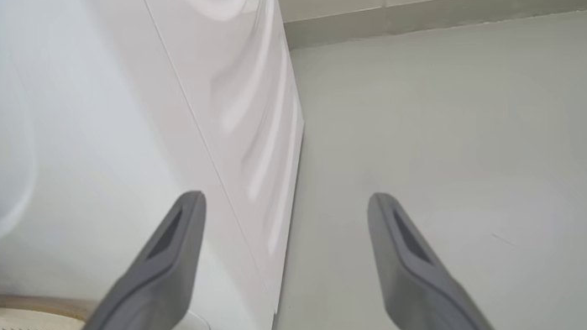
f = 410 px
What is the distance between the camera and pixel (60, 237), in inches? 13.8in.
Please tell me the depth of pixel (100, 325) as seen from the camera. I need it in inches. 2.7in.
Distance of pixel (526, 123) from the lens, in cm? 68.8cm.
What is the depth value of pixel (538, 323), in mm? 445mm.
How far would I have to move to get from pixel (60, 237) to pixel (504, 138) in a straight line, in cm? 63.7cm.
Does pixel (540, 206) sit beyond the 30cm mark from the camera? Yes.
